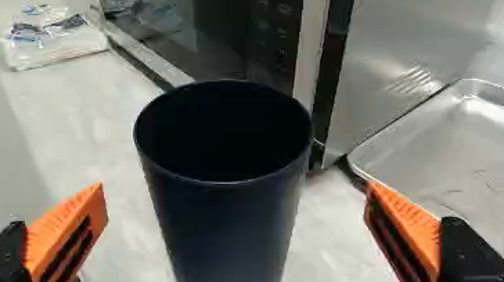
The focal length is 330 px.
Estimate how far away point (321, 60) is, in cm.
25.1
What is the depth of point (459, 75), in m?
0.499
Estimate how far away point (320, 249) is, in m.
0.290
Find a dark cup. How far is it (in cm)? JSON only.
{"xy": [222, 144], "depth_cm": 21.9}
